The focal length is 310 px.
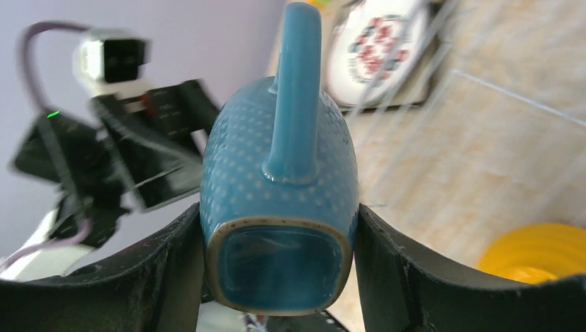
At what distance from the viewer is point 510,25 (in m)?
0.343

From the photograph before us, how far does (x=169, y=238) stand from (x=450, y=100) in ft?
1.268

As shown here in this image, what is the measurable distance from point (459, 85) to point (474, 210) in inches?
6.09

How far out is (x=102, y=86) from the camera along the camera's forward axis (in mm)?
263

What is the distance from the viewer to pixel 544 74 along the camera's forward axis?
1.009 ft

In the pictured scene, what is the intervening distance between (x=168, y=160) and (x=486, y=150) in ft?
1.074

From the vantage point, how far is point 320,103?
12.4 cm

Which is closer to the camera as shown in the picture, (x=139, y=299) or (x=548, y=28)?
(x=139, y=299)

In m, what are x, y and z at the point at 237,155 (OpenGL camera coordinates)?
(-0.020, 0.004, -0.112)

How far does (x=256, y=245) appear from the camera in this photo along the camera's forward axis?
107 mm

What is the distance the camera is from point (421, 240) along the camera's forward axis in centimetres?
37.7

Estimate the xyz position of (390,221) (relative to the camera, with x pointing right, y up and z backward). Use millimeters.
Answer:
(133, -76, -418)

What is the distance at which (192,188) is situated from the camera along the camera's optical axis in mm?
237

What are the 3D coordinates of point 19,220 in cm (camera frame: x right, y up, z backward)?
(-57.3, -11.5, -63.1)

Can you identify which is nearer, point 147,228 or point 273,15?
point 147,228

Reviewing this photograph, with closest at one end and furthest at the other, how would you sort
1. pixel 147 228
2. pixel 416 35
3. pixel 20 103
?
pixel 416 35, pixel 20 103, pixel 147 228

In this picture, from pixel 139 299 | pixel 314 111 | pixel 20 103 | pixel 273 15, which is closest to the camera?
pixel 139 299

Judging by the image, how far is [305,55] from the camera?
0.110m

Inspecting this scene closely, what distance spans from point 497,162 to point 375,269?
0.296 metres

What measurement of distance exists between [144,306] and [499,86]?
39.6 centimetres

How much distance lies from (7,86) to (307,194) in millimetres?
757

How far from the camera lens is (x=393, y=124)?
0.446 m

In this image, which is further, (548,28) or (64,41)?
(64,41)
